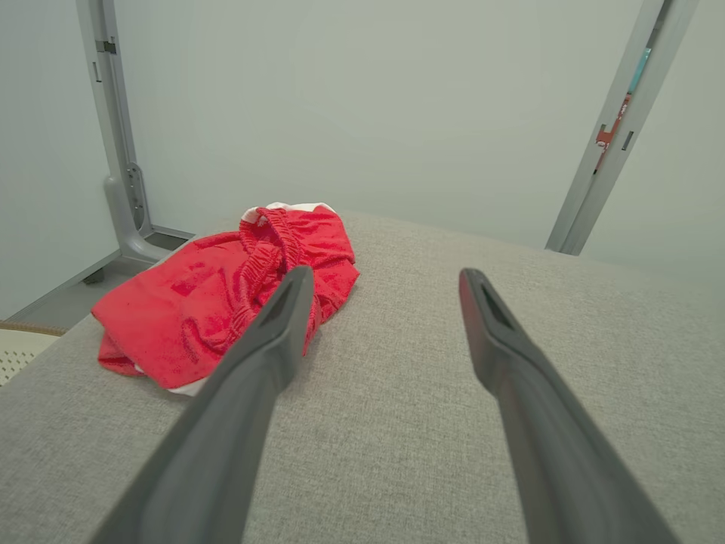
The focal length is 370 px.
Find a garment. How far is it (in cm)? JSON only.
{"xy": [174, 316], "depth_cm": 24.2}
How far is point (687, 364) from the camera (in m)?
0.302
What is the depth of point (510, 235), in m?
0.786
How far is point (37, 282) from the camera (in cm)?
64.4
